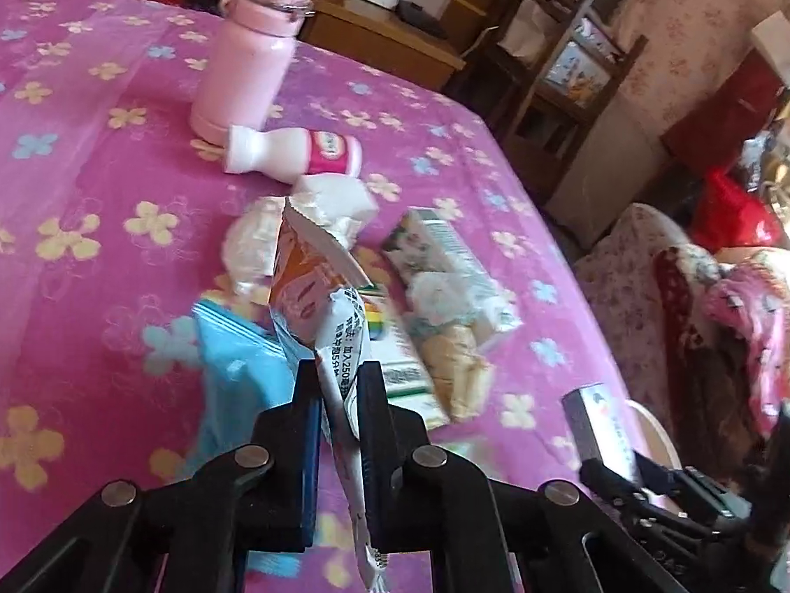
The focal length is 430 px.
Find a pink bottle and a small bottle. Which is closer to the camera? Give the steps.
Pink bottle: pixel (255, 44), depth ≈ 29.4 cm
Small bottle: pixel (286, 154), depth ≈ 33.0 cm
Compare the depths: 29.4 < 33.0
Answer: pink bottle
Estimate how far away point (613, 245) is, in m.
0.96
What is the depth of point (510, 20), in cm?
139.5
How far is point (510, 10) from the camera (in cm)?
138.9
